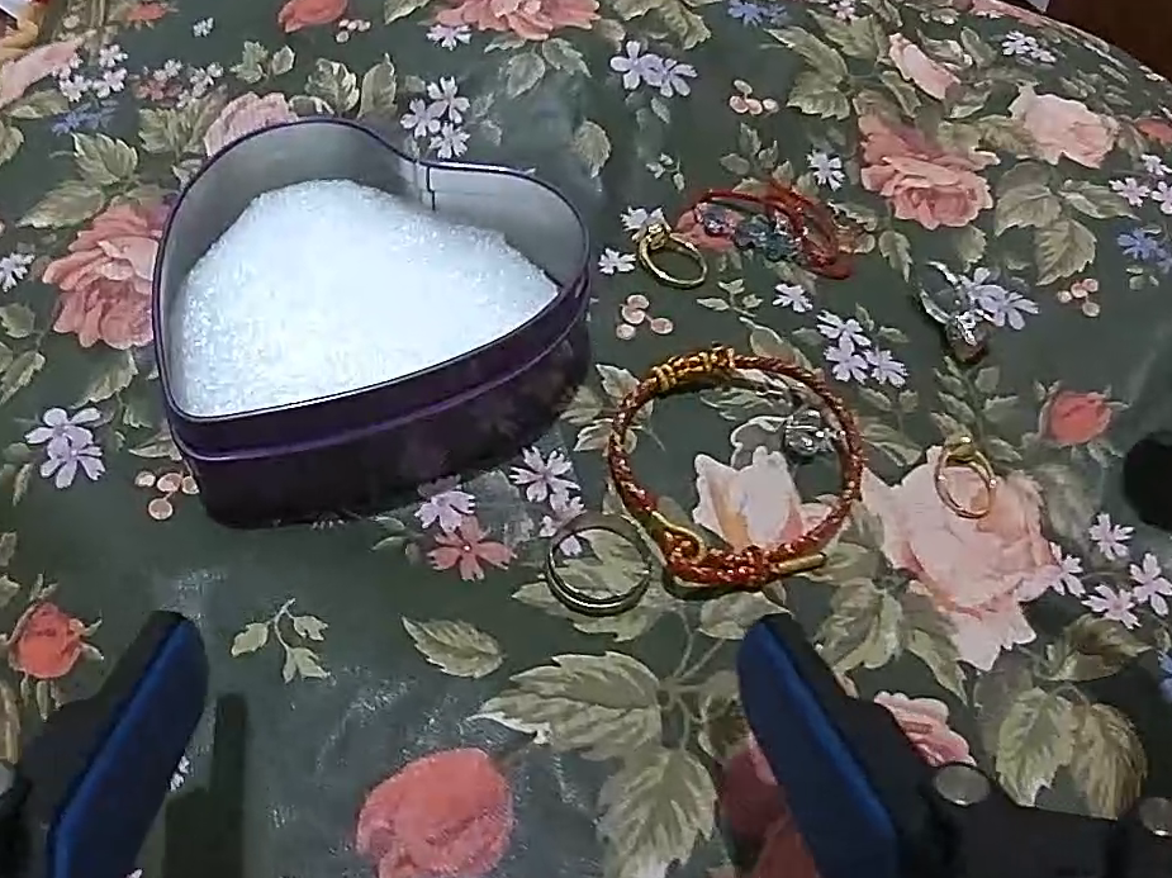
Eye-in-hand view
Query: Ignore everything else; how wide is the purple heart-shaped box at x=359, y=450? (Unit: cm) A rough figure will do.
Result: Roughly 9 cm
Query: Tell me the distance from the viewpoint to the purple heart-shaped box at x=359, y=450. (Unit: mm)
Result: Roughly 154 mm
